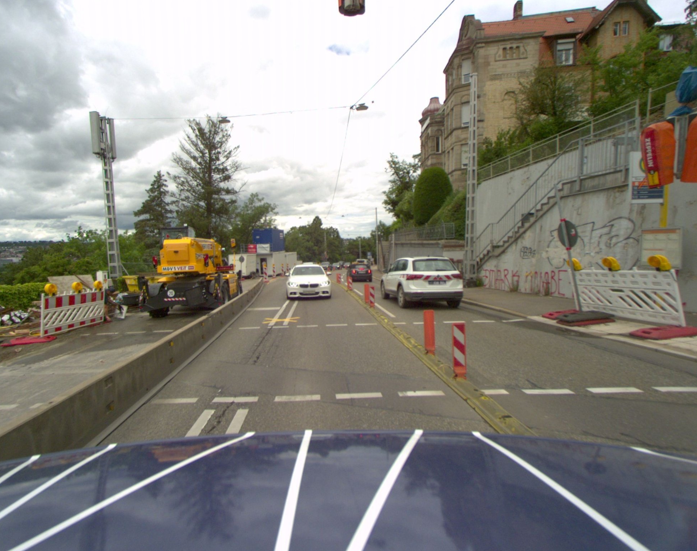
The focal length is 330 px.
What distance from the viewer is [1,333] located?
294 inches

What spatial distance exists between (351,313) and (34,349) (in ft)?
26.6

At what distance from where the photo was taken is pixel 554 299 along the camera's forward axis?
448 inches

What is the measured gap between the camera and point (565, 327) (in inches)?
294

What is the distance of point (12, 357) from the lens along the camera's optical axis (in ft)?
19.5

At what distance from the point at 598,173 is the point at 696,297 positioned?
565cm

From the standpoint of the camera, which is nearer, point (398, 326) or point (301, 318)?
point (398, 326)

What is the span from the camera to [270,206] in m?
41.5

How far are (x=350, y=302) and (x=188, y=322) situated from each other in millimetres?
6326

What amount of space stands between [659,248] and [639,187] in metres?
1.44

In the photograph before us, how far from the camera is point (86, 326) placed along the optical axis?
8.01m

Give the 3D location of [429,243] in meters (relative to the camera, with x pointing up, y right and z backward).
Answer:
(2.04, 4.89, -21.32)

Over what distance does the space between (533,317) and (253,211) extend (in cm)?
3934

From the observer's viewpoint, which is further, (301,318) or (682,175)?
(301,318)

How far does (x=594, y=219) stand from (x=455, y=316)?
470cm

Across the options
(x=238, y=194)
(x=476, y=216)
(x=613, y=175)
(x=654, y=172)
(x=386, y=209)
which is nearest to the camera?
(x=654, y=172)

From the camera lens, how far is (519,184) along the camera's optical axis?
15587mm

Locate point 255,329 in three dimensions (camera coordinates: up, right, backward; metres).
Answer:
(-1.38, -2.45, -8.25)

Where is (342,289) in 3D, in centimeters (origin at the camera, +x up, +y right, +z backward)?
(-81, -54, -1981)

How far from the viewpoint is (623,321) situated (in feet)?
23.7

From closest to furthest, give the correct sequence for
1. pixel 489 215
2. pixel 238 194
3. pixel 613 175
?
pixel 613 175
pixel 489 215
pixel 238 194

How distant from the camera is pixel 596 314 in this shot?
776 centimetres
